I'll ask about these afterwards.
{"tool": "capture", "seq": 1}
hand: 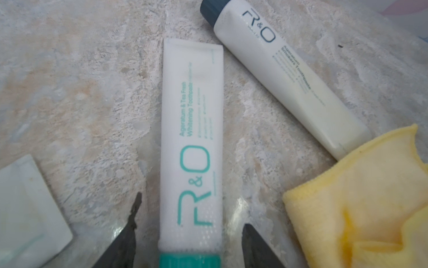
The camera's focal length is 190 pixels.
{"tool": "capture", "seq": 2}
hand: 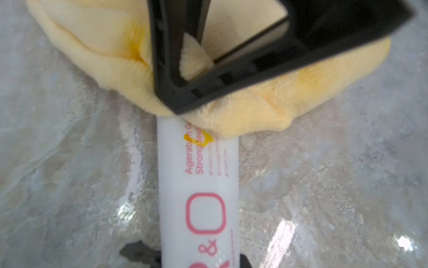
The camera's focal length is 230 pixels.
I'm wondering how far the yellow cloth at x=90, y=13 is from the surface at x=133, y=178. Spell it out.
Seven centimetres
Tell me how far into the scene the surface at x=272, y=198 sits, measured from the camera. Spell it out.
Twelve centimetres
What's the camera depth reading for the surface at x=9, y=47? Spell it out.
Twelve centimetres
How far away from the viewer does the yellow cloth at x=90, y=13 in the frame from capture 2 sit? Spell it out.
Ten centimetres
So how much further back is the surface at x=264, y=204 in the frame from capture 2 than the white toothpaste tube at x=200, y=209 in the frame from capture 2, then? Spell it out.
Three centimetres
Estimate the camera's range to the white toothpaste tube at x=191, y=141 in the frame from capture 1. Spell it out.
Ten centimetres
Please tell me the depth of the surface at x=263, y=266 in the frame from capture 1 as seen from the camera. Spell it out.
Seven centimetres
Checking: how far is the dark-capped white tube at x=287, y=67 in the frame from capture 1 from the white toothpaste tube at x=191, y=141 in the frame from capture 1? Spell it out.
Ten centimetres
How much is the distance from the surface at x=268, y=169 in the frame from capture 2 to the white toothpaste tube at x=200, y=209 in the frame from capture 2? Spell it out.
Five centimetres
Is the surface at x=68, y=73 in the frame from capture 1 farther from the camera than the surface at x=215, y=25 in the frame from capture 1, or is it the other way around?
The surface at x=215, y=25 in the frame from capture 1
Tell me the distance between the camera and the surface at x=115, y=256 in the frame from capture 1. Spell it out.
Seven centimetres
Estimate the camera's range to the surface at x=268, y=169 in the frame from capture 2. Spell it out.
Twelve centimetres
